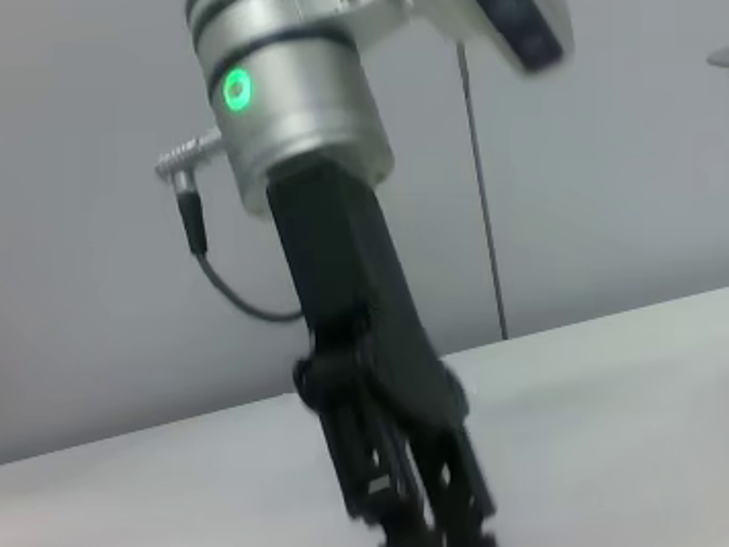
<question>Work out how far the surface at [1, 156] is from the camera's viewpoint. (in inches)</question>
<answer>29.5in.</answer>
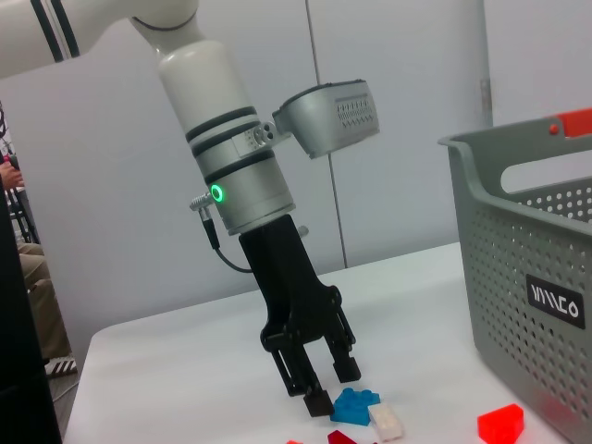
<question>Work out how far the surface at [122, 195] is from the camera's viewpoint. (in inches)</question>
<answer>29.4in.</answer>
